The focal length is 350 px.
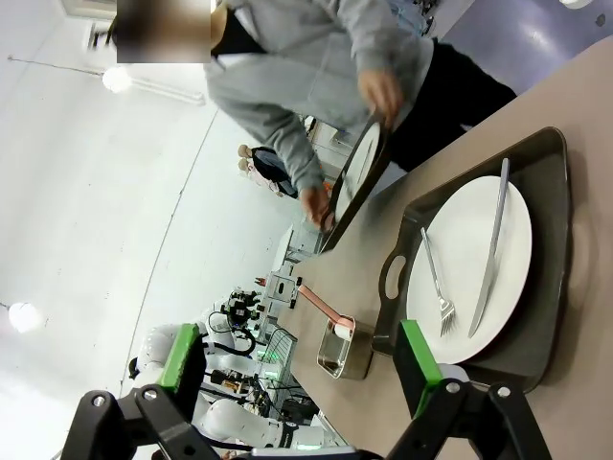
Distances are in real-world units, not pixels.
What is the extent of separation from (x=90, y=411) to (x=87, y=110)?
5719 mm

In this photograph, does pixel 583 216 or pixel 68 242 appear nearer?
pixel 583 216

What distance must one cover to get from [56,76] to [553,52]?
19.782 ft

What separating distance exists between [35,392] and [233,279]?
12.006ft

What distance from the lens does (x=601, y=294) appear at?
0.232 meters

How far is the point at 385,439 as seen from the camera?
0.483 m

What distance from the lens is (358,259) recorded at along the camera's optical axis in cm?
93.5

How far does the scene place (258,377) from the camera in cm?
216.4

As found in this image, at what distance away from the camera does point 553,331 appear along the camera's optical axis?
10.07 inches

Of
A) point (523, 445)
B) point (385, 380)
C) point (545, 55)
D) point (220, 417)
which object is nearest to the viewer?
point (523, 445)

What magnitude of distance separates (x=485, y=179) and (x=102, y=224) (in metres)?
5.174

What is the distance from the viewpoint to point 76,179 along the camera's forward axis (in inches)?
169.87

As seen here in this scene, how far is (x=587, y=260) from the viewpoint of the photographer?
25.9 cm

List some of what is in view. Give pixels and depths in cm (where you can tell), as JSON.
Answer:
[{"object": "resting tray", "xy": [551, 192], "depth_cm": 33.1}, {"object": "pan", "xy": [344, 354]}]

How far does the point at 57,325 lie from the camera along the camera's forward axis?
13.461 ft

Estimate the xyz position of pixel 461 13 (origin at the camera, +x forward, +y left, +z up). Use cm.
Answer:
(234.3, -130.8, 188.4)

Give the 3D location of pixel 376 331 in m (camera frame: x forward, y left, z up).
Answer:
(0.612, -0.127, -0.173)

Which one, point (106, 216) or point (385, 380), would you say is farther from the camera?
point (106, 216)
